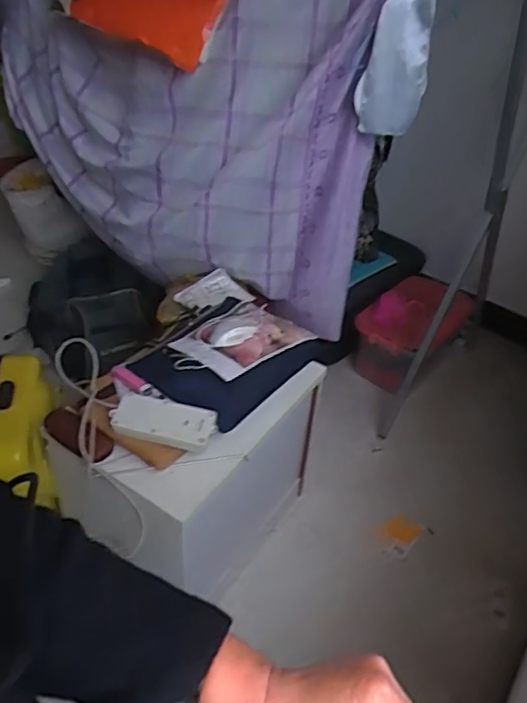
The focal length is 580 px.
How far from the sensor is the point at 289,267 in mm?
1621

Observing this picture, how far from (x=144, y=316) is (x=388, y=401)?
79.8 cm

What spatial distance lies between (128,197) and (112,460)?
0.788 m

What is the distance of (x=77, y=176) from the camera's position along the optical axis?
1.623 metres

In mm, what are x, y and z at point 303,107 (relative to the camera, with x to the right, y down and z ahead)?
(100, -611, 1442)

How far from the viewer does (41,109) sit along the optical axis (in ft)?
5.388

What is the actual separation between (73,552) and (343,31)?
1.377m

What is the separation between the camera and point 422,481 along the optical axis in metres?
1.599

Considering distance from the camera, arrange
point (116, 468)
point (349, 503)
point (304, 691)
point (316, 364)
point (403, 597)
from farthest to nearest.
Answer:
point (349, 503)
point (403, 597)
point (316, 364)
point (116, 468)
point (304, 691)

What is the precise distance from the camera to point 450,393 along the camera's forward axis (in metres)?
1.800

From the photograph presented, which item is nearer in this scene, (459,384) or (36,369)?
(36,369)

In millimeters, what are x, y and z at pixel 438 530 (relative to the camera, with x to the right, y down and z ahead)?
(448, 458, 1492)

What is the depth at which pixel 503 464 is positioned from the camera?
156.8 cm

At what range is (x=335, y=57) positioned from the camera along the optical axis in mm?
1410

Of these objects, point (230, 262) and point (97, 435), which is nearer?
point (97, 435)

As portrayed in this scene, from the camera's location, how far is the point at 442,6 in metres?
1.460

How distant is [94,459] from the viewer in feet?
3.512

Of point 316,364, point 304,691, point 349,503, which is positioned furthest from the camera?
point 349,503

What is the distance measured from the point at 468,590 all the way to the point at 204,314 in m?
0.922

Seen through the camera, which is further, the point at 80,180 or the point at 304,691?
the point at 80,180

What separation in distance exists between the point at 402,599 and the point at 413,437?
0.460 m

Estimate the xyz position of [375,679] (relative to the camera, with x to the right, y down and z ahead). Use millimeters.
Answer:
(65, 191, 343)

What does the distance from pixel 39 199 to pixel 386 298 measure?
1180 millimetres
